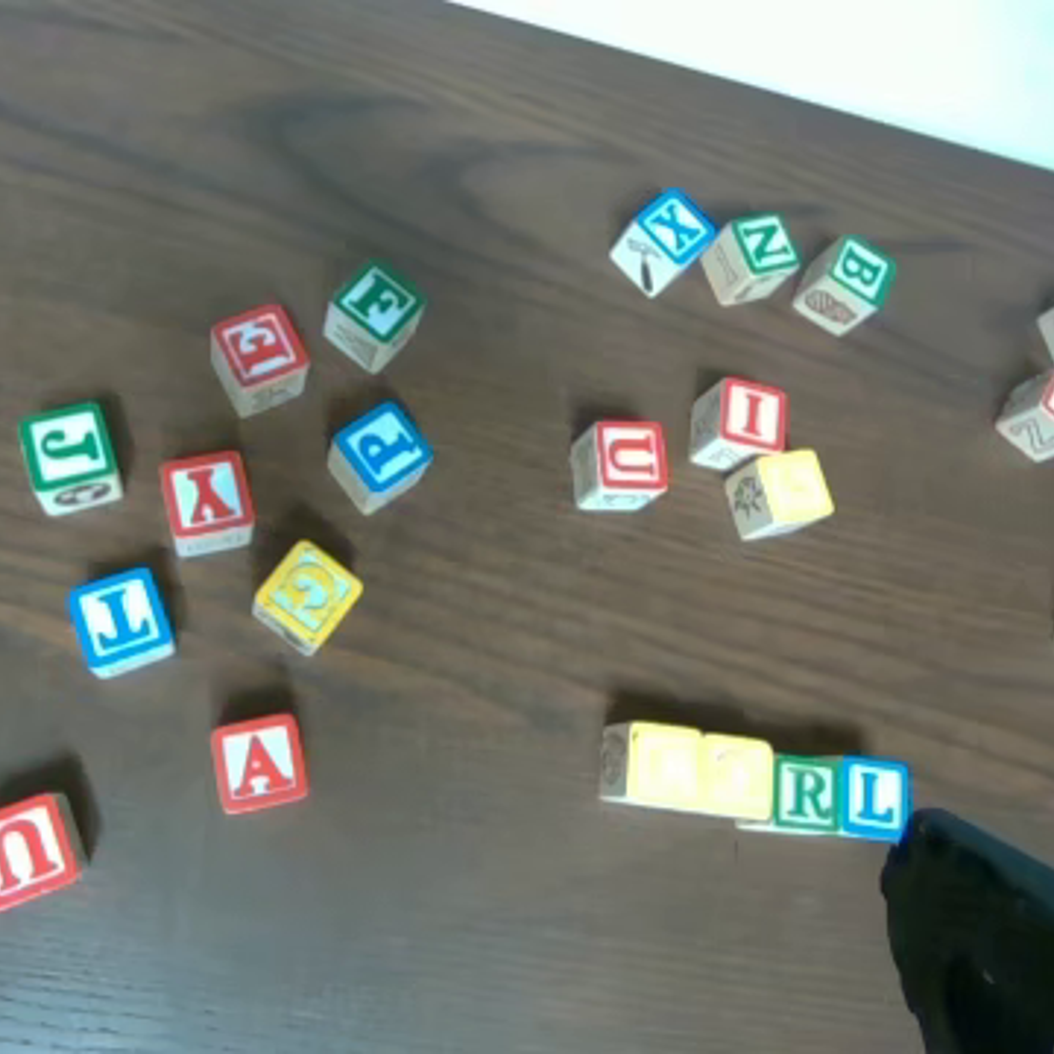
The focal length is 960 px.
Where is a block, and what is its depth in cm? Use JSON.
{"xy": [308, 595], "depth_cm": 35.4}
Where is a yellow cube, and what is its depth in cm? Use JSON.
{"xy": [739, 759], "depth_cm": 37.2}
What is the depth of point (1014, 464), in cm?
47.3
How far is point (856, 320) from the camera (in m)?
0.456
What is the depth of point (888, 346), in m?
0.475
